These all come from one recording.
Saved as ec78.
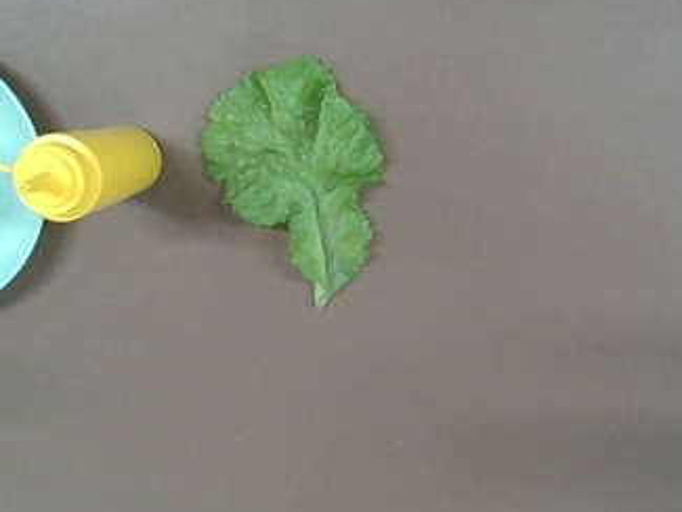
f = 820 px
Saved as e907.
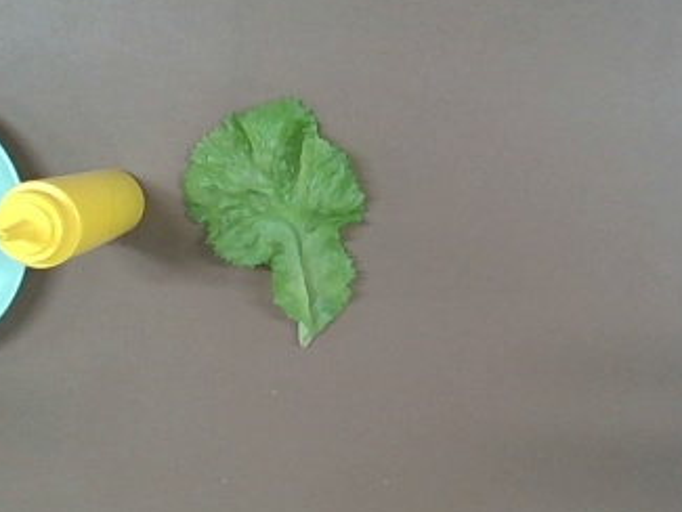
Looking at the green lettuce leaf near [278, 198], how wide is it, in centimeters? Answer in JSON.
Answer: {"result_cm": 14.4}
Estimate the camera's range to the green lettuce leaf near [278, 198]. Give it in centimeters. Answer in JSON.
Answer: {"result_cm": 56.2}
